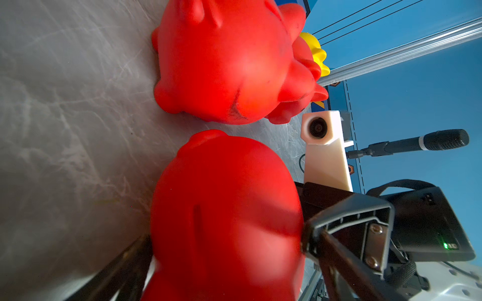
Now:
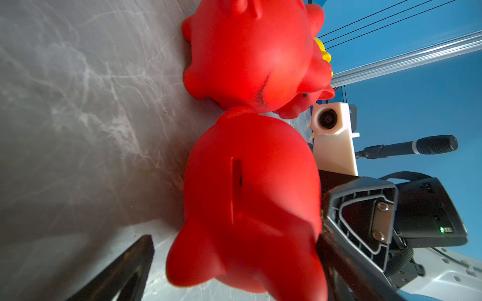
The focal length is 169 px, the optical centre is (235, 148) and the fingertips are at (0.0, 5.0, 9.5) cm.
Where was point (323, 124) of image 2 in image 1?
[313, 133]
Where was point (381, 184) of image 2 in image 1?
[373, 205]
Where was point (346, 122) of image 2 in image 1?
[337, 131]
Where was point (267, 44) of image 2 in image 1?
[233, 55]
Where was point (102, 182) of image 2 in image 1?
[51, 222]
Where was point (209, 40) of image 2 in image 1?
[171, 52]
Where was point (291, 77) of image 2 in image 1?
[267, 87]
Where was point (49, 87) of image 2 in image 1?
out of view
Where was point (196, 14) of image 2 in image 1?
[161, 25]
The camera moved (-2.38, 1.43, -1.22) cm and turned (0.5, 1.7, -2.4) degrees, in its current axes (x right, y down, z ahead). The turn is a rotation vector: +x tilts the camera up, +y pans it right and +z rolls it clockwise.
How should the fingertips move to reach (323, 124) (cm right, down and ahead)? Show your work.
Same point in image 1: (313, 133)
Lens distortion: small
Without the rotation = (313, 133) rotated by (-0.5, -1.7, 2.4) degrees = (307, 138)
Shift in x = 307 − 323 = -16 px
Pixels from centre = 307 − 235 = 72 px
Depth = (focal length × move right − pixels from centre × move ahead) ÷ shift = (169 × (-2.38) − 72 × (-1.22)) ÷ (-16) = (-402.22 − (-87.84)) ÷ (-16) = -314.38 ÷ (-16) = 19.6 cm
Right of the camera ≈ 10.2 cm
Down from the camera ≈ -2.6 cm
Offset = (right, down, depth) − fingertips = (10.2, -2.6, 19.6) − (0.0, 5.0, 9.5) = (10.2, -7.6, 10.1) cm
Between the fingers? no
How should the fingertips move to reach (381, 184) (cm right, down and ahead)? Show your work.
Same point in image 1: (373, 205)
Lens distortion: small
Without the rotation = (373, 205) rotated by (-0.5, -1.7, 2.4) degrees = (363, 211)
Shift in y = 211 − 184 = 27 px
Pixels from centre = 211 − 148 = 63 px
Depth = (focal length × move down − pixels from centre × move ahead) ÷ shift = (169 × 1.43 − 63 × (-1.22)) ÷ 27 = (241.67 − (-76.86)) ÷ 27 = 318.53 ÷ 27 = 11.8 cm
Right of the camera = (x − centre x) × depth ÷ focal length = (381 − 235) × 11.8 ÷ 169 = 10.2 cm
Down from the camera = (y − centre y) × depth ÷ focal length = (184 − 148) × 11.8 ÷ 169 = 2.5 cm
Offset = (right, down, depth) − fingertips = (10.2, 2.5, 11.8) − (0.0, 5.0, 9.5) = (10.2, -2.5, 2.3) cm
Between the fingers? no
